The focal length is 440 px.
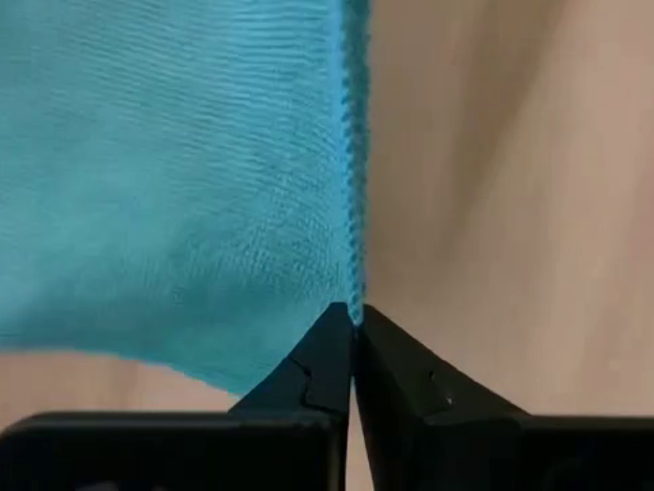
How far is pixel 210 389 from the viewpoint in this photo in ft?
0.456

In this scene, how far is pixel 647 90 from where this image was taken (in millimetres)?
155

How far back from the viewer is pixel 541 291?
161 millimetres

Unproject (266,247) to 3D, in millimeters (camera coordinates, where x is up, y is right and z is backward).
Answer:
(-1, -18, -127)

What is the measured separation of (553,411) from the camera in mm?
171

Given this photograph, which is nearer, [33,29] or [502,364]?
[33,29]

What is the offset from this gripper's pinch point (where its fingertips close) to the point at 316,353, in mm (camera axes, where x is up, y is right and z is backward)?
(1, -10, 33)

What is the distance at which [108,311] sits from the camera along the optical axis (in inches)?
4.96

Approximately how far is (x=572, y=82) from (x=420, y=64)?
55 millimetres

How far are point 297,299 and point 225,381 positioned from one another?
3.4 cm

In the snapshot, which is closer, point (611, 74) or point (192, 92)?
point (192, 92)

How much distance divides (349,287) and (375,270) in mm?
23

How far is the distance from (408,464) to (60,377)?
11.4cm

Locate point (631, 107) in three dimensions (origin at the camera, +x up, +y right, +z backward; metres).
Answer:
(0.048, 0.107, -0.155)

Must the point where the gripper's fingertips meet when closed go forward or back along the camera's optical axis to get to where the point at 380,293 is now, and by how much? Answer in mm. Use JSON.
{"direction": "forward", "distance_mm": 41}

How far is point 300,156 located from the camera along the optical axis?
0.126m

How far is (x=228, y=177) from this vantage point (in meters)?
0.125

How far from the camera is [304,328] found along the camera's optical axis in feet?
0.428

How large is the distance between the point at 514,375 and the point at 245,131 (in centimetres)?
13.0

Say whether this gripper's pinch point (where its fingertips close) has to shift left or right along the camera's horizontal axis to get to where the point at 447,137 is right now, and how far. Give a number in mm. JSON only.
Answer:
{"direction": "right", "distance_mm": 31}

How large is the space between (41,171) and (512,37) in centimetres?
14.9

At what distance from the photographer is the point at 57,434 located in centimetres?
3.4

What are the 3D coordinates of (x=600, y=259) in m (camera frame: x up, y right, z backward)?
(-0.005, 0.101, -0.163)

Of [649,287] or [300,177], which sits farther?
[649,287]

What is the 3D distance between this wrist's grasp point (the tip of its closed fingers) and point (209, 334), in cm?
4.9
